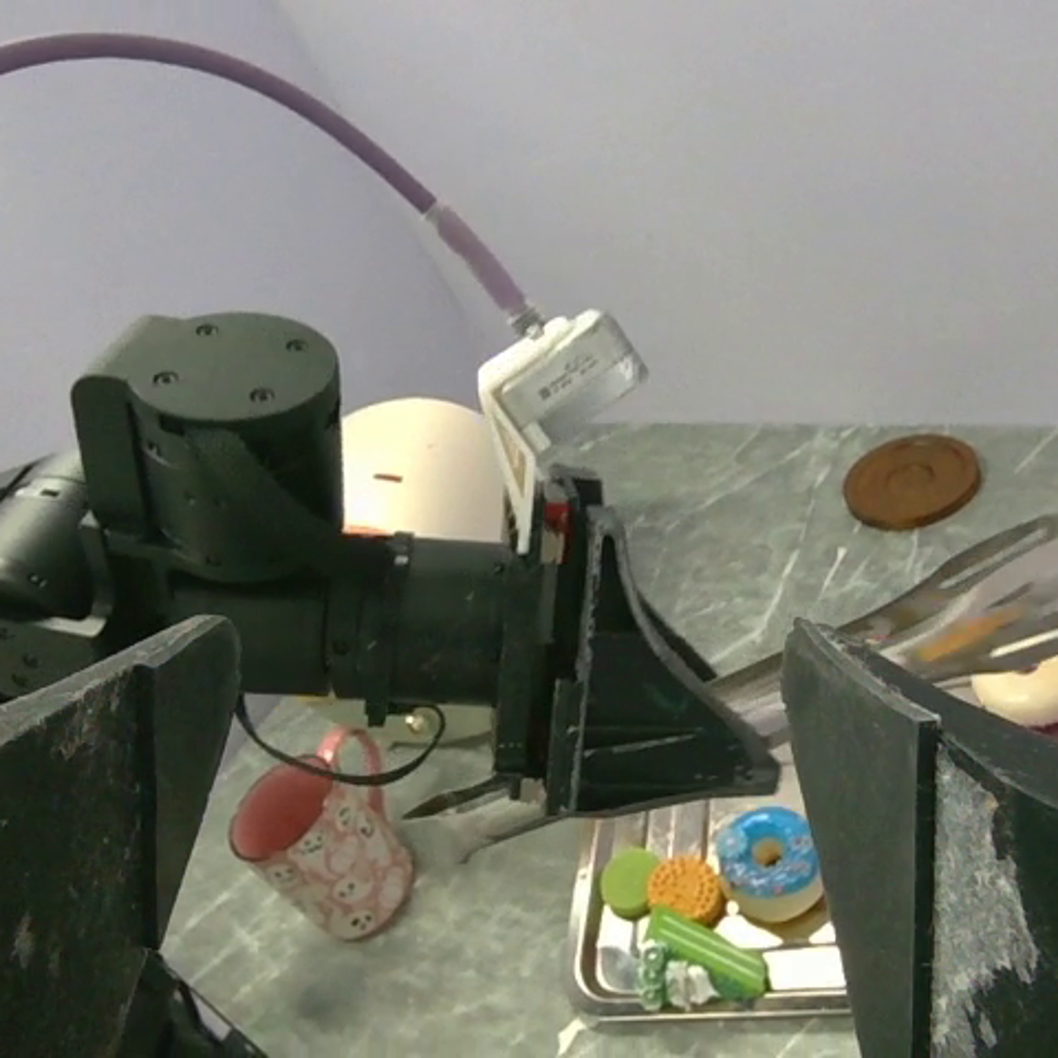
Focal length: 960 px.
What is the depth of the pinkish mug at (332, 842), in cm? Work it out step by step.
Real size ~ 13.8 cm
Edge pixels: (260, 781), (402, 903)
Apparent size = sqrt((402 - 260)**2 + (903 - 781)**2) = 187 px
Distance from the camera = focal length * real size / apparent size = 960 * 13.8 / 187 = 70.8 cm
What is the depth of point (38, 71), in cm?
80.7
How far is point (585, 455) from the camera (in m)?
1.091
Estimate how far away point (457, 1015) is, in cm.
62.7
